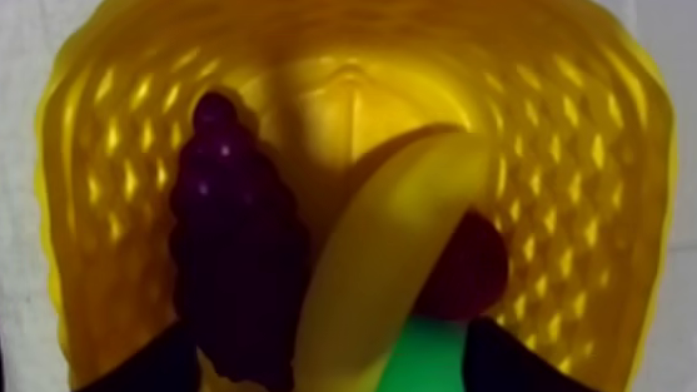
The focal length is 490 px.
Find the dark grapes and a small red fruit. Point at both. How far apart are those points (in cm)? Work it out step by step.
Dark grapes: at (237, 262), depth ≈ 16.4 cm
Small red fruit: at (474, 268), depth ≈ 19.1 cm
Offset in the image plane ≈ 8.9 cm
Depth offset = 19.1 − 16.4 = 2.7 cm
Straight-line distance = √(offset in the image plane² + depth offset²) = √(8.9² + 2.7²) = 9.3 cm
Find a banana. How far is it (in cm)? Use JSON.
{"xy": [373, 287], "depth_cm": 17.0}
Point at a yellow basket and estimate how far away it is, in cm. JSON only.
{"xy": [104, 129], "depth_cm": 12.1}
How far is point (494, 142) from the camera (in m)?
0.208
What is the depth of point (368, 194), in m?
0.177
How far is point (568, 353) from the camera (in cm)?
17.6
